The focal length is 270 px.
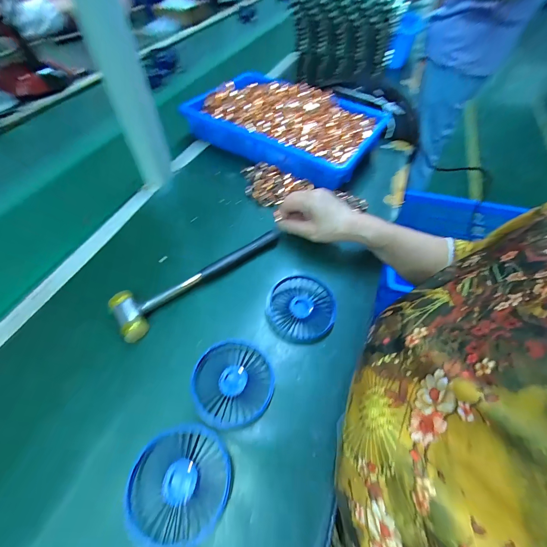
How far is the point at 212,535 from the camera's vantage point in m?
0.23

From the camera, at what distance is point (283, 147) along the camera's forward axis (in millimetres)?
467

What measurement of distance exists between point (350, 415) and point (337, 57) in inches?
32.68

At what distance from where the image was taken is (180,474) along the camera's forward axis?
247 millimetres

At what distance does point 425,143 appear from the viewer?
1.01m

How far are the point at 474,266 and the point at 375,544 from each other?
231 millimetres

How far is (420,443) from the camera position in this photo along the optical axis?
18.0 cm

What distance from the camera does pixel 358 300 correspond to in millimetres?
385

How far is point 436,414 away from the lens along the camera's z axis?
7.10 inches

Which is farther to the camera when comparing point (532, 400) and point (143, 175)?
point (143, 175)

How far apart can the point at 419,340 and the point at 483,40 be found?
113.6cm

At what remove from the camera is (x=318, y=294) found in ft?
1.20

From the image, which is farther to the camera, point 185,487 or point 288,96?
point 288,96

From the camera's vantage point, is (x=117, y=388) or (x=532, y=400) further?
(x=117, y=388)

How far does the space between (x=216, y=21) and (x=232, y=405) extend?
4.299ft

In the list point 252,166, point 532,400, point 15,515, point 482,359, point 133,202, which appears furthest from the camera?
point 252,166

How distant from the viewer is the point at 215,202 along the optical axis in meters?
0.47

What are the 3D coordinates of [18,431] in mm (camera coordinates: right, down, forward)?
(-262, 162, 274)

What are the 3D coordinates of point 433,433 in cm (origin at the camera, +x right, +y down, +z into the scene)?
(10.6, 10.5, 17.6)

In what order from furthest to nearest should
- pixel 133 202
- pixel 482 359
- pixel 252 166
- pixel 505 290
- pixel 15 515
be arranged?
pixel 252 166, pixel 133 202, pixel 15 515, pixel 505 290, pixel 482 359

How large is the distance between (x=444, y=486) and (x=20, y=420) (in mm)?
385

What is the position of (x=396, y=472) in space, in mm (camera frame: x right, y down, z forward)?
(81, 132, 176)

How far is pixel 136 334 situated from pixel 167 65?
2.559ft
